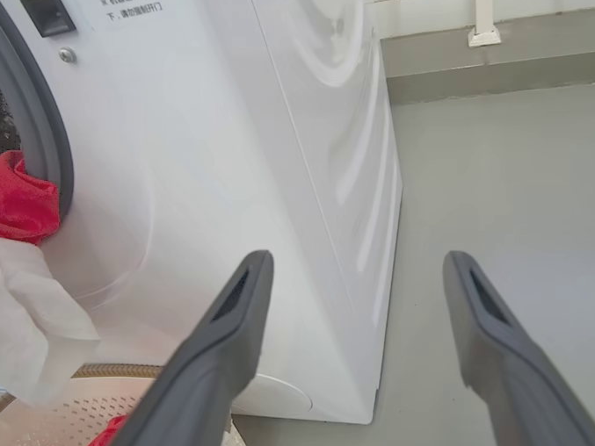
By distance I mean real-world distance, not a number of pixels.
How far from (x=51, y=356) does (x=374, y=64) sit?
0.506 m

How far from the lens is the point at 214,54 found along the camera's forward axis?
220mm

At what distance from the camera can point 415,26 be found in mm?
1178

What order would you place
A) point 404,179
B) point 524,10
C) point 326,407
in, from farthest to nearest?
1. point 524,10
2. point 404,179
3. point 326,407

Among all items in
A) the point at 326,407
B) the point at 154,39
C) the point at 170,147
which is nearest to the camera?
the point at 154,39

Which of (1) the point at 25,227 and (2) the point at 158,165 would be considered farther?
(1) the point at 25,227

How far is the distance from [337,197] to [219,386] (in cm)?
32.0

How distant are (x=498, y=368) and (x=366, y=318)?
0.416 m

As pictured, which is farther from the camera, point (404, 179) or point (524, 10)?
point (524, 10)

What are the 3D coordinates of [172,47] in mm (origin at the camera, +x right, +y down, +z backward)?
(-62, -87, -222)

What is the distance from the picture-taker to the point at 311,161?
33.1 cm

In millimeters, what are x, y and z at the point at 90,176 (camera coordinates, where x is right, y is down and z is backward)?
(-151, -34, -330)

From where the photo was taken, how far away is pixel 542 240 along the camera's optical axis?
0.643m

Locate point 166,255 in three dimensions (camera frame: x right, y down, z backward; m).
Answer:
(-0.099, 0.025, -0.338)

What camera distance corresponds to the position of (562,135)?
2.691 ft

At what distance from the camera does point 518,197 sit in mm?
726

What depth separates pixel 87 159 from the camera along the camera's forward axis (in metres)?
0.319

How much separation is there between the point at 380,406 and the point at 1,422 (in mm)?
432

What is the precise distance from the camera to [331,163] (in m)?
0.380

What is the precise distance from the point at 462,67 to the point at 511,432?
107.8 cm

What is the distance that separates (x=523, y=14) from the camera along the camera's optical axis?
1.116 meters

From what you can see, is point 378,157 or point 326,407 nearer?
point 326,407

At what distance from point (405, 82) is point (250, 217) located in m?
0.888
